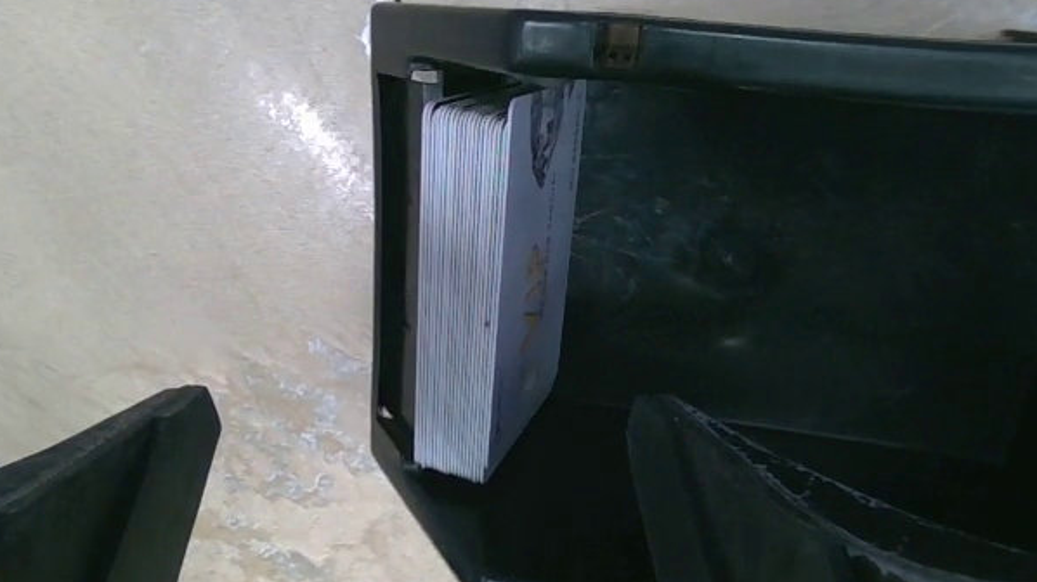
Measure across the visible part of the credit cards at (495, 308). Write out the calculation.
Real size ≈ 8.5 cm
Opposite edges: (489, 476), (503, 95)
Size in pixels = √((503 - 489)² + (476 - 95)²) = 381 px
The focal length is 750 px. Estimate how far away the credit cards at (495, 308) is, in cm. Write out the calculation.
Depth = focal length · real size / size in pixels = 750 · 8.5 / 381 = 16.7 cm
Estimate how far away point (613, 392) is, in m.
0.218
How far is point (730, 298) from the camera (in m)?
0.201
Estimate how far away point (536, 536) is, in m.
0.164
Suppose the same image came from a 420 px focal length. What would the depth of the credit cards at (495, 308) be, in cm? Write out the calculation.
Depth = focal length · real size / size in pixels = 420 · 8.5 / 381 = 9.4 cm
